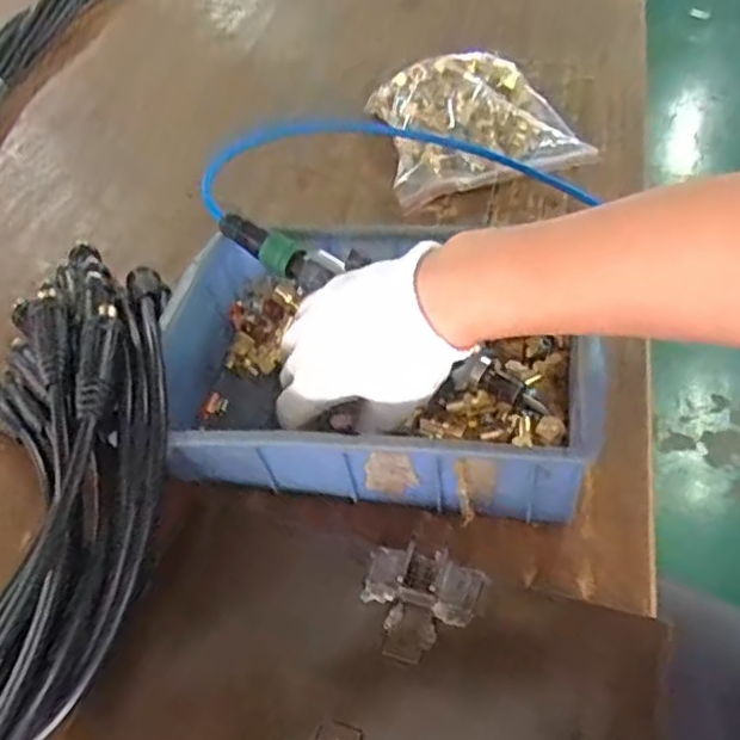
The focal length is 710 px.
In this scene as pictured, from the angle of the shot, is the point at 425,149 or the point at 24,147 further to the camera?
the point at 24,147

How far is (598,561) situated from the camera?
42.9 cm

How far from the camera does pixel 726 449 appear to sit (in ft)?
4.405

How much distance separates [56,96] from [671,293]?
2.951 feet

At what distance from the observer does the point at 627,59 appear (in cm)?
99.3

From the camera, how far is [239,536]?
1.525ft

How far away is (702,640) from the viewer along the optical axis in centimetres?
52.2

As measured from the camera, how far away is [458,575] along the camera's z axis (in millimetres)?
412

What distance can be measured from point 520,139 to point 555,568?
0.473m

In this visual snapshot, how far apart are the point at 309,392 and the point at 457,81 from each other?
0.474m

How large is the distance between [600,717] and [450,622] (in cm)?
8.8

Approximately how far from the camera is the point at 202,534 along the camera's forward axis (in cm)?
47.3

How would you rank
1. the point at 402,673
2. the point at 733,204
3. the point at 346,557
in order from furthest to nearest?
the point at 346,557 > the point at 402,673 > the point at 733,204

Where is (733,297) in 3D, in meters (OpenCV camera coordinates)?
(0.173, -0.034, 0.339)

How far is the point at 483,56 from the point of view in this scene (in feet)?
2.551

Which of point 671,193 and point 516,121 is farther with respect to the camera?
point 516,121

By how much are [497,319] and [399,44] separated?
86.5 centimetres

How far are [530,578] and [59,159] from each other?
73.6 cm

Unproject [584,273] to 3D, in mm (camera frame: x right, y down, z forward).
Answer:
(108, -48, 360)

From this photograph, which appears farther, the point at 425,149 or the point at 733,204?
the point at 425,149

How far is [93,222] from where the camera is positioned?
2.528ft

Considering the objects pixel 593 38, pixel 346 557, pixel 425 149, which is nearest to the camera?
pixel 346 557

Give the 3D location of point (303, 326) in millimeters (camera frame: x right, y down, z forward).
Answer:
(-44, -29, 473)
